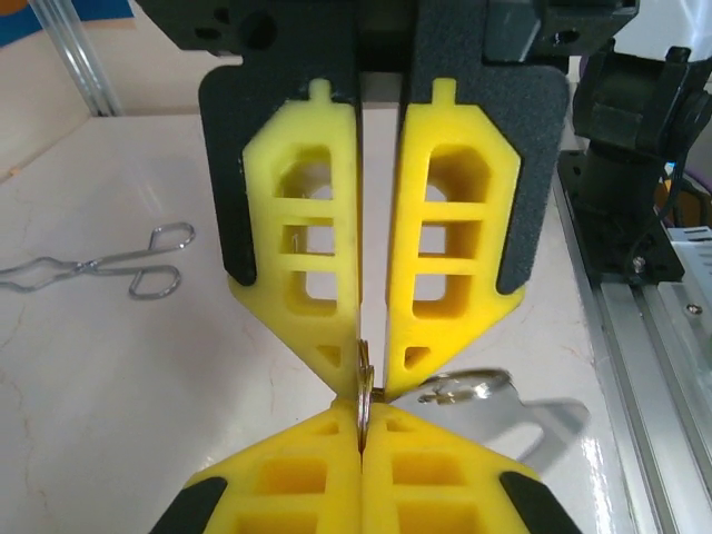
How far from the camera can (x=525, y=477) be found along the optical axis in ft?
0.208

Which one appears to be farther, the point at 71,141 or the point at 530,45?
the point at 71,141

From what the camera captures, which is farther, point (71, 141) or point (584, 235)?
point (71, 141)

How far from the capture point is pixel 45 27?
68.8 centimetres

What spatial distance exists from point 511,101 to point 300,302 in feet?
0.175

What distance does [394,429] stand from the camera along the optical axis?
0.266ft

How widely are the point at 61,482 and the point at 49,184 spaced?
0.445 m

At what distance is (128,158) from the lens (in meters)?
0.606

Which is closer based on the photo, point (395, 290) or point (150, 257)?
point (395, 290)

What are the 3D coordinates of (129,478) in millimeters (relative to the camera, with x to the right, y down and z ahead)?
(-144, 135, 275)

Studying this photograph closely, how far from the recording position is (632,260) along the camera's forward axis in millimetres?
351

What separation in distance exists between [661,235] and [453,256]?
1.240 ft

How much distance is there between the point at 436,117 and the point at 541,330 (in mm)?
291

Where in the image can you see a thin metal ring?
(363, 384)

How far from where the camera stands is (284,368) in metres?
0.324

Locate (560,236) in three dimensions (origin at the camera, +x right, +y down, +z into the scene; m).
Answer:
(0.186, -0.027, 0.398)

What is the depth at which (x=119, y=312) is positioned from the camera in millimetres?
386

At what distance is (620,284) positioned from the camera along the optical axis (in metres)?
0.350
